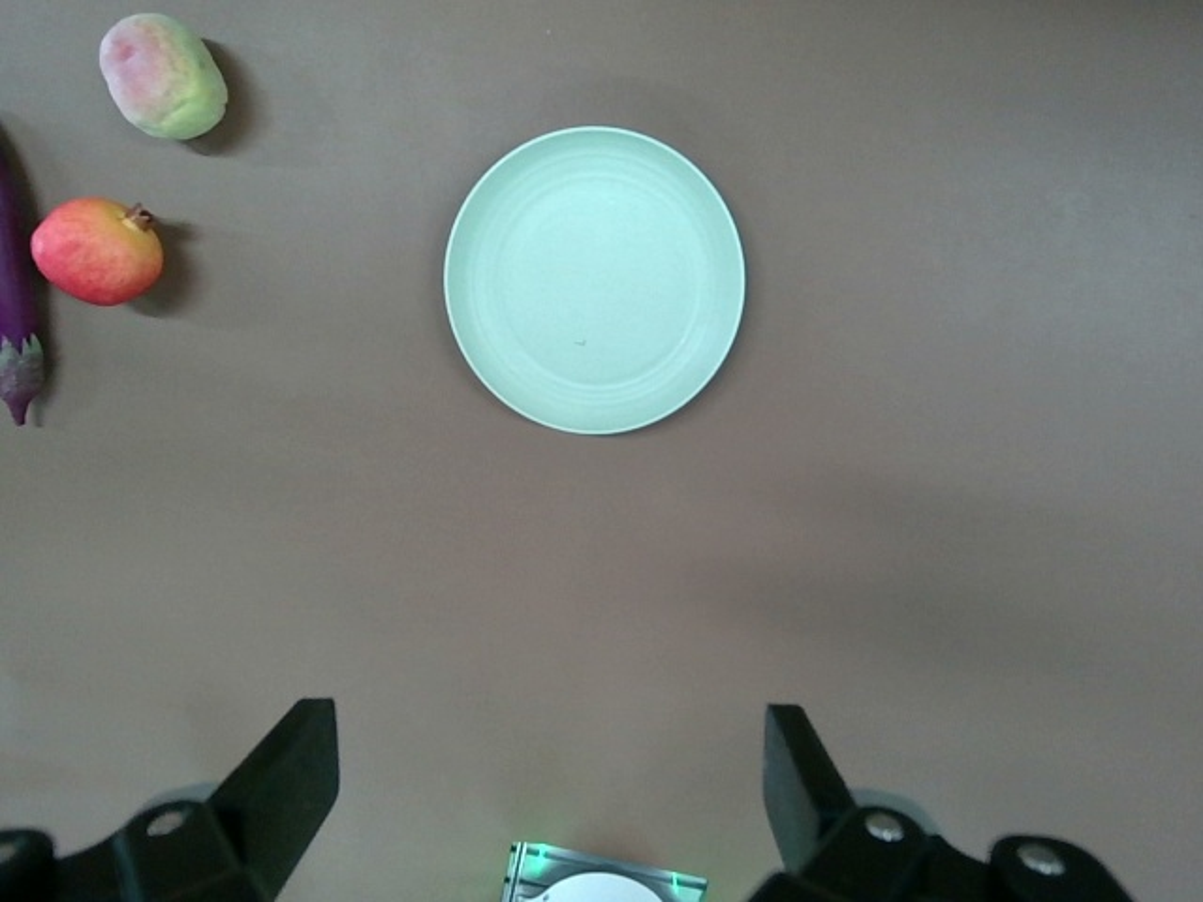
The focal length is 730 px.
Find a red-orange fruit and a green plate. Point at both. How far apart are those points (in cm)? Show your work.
Red-orange fruit: pixel (96, 248), depth ≈ 52.5 cm
Green plate: pixel (593, 280), depth ≈ 56.6 cm
Difference across the image ≈ 36.2 cm
Depth difference = 56.6 - 52.5 = 4.1 cm
Distance = √(difference across the image² + depth difference²) = √(36.2² + 4.1²) = 36.4 cm
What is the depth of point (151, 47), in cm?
48.7
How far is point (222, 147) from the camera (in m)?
0.560
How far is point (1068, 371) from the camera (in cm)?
56.6
